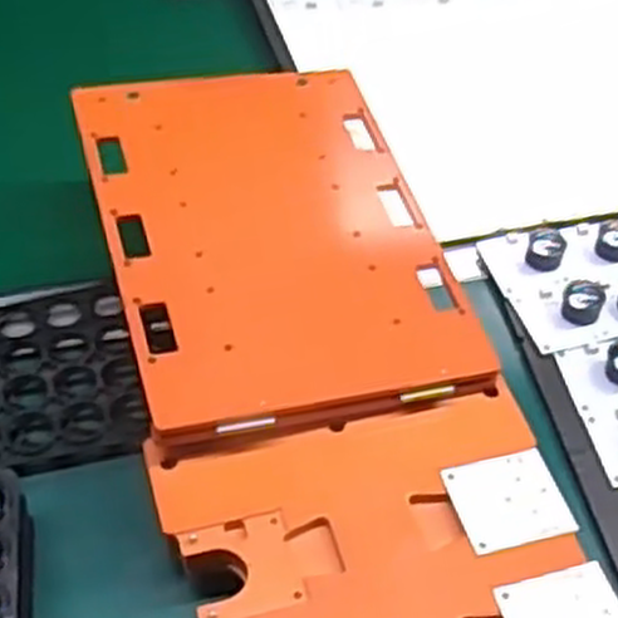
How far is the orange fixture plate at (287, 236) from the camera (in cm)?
50.2
